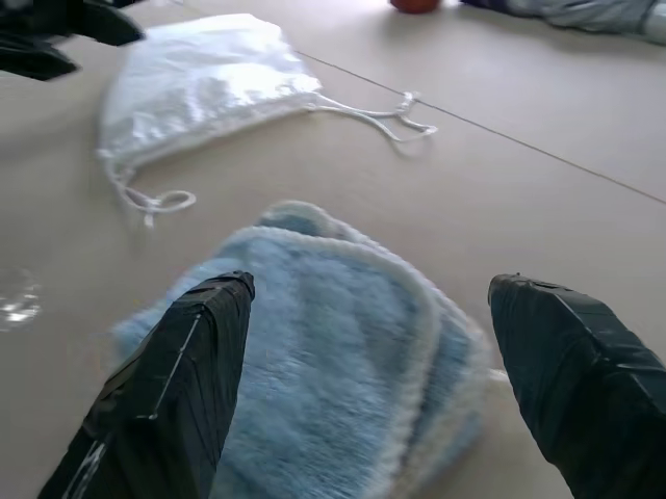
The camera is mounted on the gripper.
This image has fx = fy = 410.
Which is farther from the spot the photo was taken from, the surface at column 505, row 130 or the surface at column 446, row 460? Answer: The surface at column 505, row 130 is more distant.
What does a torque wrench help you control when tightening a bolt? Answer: How much turning force is applied
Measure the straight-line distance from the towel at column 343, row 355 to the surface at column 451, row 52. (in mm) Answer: Close to 348 mm.
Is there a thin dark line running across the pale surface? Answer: Yes, a thin dark line runs diagonally across the surface.
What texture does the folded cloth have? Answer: It looks soft and fluffy, with a fuzzy pile.
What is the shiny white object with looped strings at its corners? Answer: A drawstring bag
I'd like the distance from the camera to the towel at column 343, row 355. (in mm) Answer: The towel at column 343, row 355 sits about 164 mm away.
